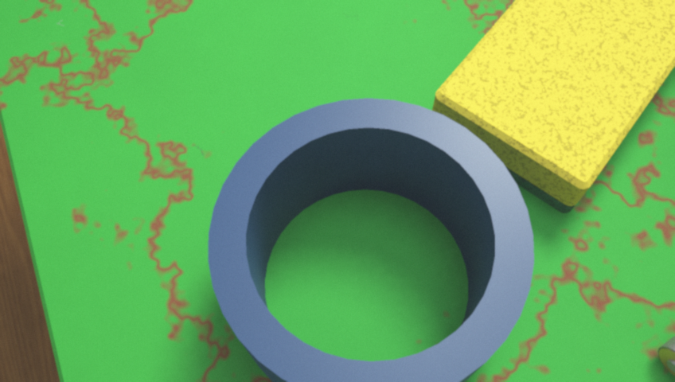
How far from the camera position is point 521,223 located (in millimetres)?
193

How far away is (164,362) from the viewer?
0.22m

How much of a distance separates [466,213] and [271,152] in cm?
7.0

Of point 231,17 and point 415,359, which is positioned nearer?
point 415,359

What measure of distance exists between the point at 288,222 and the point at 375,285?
41 mm

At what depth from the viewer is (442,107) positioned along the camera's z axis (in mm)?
245

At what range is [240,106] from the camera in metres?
0.27

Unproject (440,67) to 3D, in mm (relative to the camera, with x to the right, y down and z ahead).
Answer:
(45, -54, 277)

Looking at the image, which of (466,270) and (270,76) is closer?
(466,270)

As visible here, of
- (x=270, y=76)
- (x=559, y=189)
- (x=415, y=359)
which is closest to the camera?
(x=415, y=359)

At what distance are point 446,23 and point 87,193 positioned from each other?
17.2 centimetres

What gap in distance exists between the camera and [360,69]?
10.91 inches

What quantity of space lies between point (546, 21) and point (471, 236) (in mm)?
99

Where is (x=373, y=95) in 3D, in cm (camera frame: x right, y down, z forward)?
(1.6, -4.1, 27.1)

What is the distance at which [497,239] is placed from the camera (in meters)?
0.19

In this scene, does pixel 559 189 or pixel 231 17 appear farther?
pixel 231 17

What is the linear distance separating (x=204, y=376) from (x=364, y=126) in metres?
0.10

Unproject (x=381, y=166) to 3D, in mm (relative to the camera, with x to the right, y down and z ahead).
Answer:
(16, -9, 233)

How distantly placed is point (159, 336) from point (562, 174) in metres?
0.16

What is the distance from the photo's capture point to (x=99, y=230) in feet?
0.81

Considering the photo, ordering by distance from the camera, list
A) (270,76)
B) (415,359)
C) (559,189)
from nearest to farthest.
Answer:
(415,359) < (559,189) < (270,76)

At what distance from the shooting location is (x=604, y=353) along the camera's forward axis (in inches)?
8.78

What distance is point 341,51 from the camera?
28.2 cm
